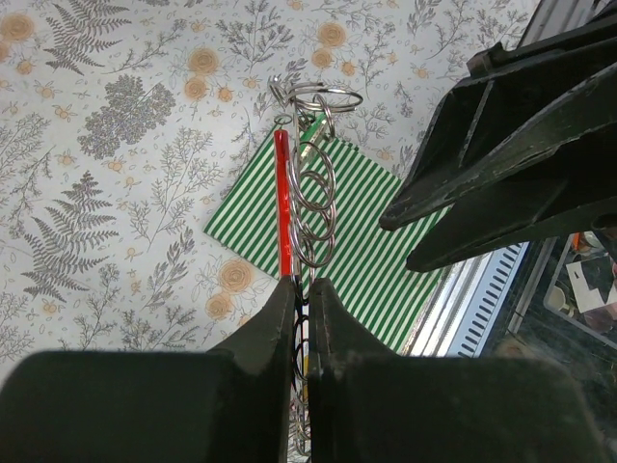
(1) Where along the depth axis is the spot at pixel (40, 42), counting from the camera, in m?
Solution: about 0.477 meters
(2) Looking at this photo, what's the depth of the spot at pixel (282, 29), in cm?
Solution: about 51.8 centimeters
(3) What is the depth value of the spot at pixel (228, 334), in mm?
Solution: about 444 millimeters
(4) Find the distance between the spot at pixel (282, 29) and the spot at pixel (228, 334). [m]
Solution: about 0.415 meters
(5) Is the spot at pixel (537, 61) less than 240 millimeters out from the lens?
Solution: yes
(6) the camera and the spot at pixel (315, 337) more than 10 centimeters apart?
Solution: no
